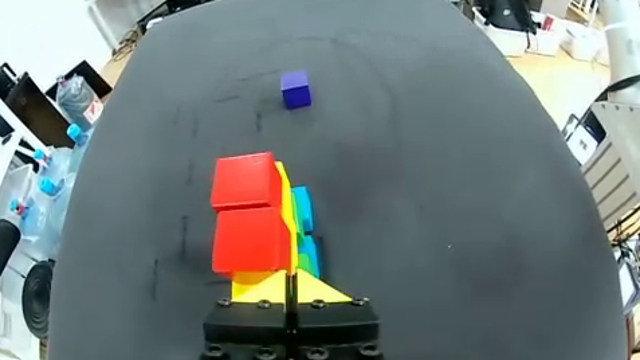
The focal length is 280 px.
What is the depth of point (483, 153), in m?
0.25
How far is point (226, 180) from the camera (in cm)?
14.1
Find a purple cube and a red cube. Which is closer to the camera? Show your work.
Purple cube: pixel (295, 85), depth ≈ 30.5 cm
Red cube: pixel (251, 237), depth ≈ 12.1 cm
Compare the depths: 12.1 < 30.5
Closer to the camera: red cube
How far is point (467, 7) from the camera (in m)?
1.39
